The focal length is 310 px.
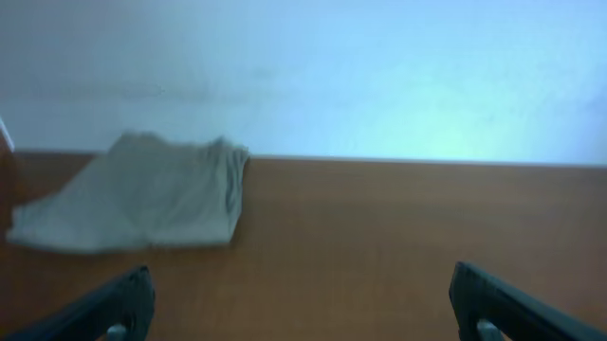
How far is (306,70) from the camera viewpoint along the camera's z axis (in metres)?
0.566

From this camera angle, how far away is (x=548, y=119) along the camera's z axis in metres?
0.625

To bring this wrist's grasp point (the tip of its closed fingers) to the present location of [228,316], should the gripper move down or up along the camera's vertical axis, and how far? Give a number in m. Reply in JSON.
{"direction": "down", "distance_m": 0.127}

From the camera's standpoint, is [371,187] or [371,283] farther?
[371,187]

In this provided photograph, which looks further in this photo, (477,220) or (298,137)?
(298,137)

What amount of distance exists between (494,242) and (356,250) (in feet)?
0.695

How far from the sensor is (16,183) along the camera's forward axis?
1.748ft

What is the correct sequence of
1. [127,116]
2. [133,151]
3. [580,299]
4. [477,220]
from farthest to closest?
1. [127,116]
2. [133,151]
3. [477,220]
4. [580,299]

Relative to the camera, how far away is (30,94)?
57.5cm

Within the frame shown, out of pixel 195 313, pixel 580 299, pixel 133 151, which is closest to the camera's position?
pixel 195 313

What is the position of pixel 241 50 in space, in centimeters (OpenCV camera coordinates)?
(-11.3, -21.6, 54.7)

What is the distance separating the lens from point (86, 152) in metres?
0.632

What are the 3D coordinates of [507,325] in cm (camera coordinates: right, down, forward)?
(4.7, 3.5, 7.0)

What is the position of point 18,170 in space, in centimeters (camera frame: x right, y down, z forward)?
(-53.0, -0.1, 56.5)

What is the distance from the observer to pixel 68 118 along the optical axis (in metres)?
0.601

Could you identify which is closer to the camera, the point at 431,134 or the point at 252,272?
the point at 252,272

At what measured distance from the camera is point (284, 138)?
635mm

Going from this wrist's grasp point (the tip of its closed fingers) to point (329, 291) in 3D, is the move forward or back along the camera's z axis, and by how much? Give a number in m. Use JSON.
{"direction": "forward", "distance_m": 0.276}

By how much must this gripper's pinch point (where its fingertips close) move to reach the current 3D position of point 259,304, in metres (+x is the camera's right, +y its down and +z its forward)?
(-0.051, 0.119, 0.257)

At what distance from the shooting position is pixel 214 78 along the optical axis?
570 millimetres

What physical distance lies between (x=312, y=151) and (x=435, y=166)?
26.0 centimetres

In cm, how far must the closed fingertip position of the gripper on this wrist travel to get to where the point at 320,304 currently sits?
28.7

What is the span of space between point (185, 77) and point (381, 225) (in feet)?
1.434

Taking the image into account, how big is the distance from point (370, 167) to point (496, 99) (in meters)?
0.279

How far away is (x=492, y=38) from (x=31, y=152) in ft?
3.028

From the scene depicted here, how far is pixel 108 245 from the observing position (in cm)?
40.2

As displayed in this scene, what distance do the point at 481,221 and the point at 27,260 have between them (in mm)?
650
